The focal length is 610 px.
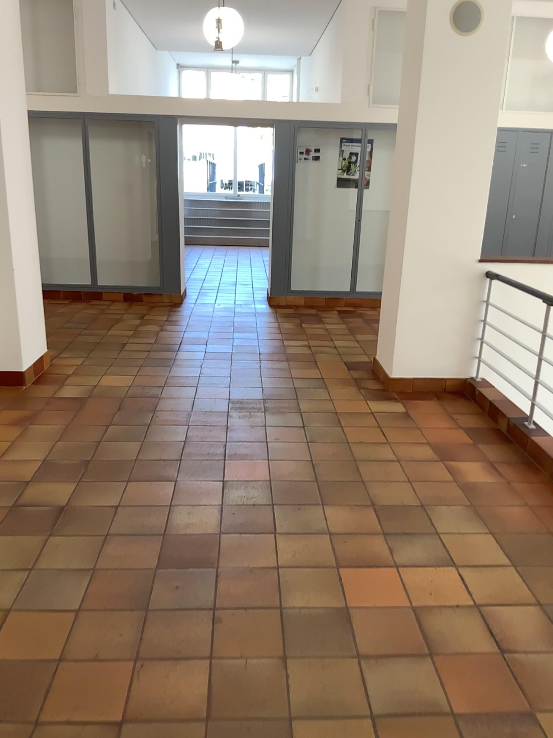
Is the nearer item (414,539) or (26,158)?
(414,539)

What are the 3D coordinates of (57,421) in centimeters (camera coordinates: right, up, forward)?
(-141, -39, 396)

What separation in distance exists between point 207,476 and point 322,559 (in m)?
0.94

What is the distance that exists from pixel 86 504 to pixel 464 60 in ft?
11.9

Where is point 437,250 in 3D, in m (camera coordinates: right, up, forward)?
(1.18, 0.80, 4.45)

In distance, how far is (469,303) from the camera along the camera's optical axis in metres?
4.61

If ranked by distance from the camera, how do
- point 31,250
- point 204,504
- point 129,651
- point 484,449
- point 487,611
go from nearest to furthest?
1. point 129,651
2. point 487,611
3. point 204,504
4. point 484,449
5. point 31,250

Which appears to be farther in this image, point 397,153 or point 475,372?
point 475,372

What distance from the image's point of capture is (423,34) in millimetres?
4020

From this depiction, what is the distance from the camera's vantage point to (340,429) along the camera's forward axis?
4.02 meters

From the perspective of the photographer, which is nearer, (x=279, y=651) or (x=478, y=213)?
(x=279, y=651)

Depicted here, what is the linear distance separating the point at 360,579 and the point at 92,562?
1.12m

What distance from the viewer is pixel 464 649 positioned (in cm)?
217

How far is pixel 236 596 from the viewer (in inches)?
94.2

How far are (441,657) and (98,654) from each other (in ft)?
3.86

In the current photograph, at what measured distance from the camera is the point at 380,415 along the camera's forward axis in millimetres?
4266

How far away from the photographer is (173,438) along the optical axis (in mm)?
3787

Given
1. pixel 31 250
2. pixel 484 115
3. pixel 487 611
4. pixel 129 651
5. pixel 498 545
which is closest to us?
pixel 129 651

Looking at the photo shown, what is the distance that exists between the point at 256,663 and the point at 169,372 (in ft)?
10.3

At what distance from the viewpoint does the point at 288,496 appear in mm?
3172

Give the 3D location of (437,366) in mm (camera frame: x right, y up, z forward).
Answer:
(1253, -40, 4727)

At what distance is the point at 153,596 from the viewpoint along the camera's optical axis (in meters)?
2.38

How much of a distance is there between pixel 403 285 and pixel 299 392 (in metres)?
1.11
